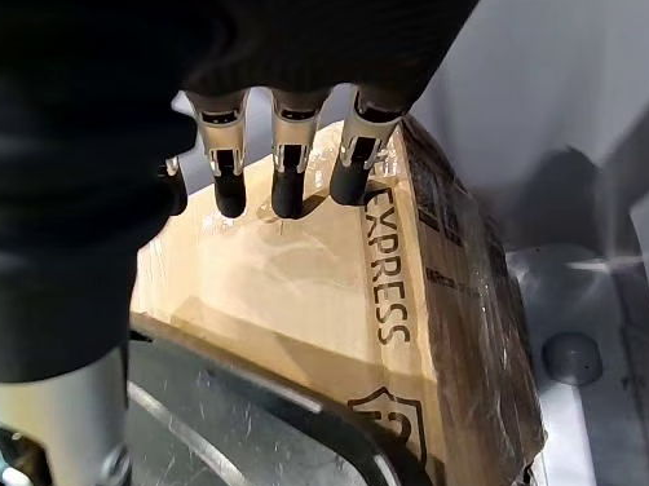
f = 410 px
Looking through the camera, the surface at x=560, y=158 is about 288 mm away.
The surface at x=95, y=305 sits 56 mm from the camera.
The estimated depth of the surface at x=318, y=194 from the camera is 177 mm.
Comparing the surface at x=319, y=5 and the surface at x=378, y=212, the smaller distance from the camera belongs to the surface at x=319, y=5.
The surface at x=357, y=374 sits 151 mm from the camera.
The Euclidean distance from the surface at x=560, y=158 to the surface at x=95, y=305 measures 301 mm.
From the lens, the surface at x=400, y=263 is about 157 mm away.
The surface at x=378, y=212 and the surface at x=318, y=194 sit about 28 mm from each other.
